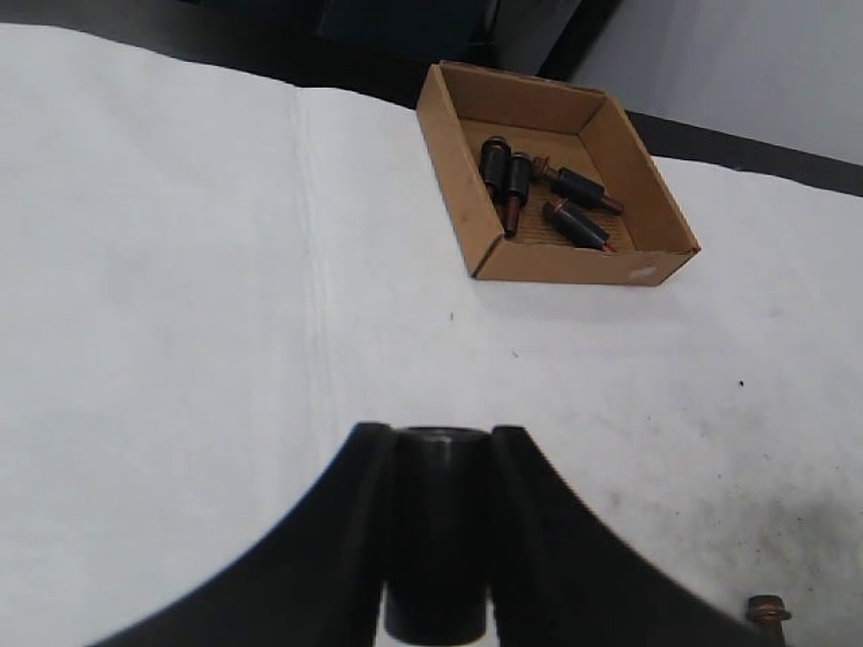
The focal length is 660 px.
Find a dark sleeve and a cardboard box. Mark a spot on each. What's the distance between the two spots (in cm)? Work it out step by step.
Dark sleeve: pixel (434, 568), depth ≈ 10.7 cm
Cardboard box: pixel (567, 263), depth ≈ 40.2 cm
Difference across the image ≈ 10.2 cm
Depth difference = 40.2 − 10.7 = 29.5 cm
Straight-line distance = √(difference across the image² + depth difference²) = √(10.2² + 29.5²) = 31.2 cm
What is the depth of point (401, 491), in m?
0.11
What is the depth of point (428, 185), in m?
0.43
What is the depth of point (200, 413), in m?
0.29
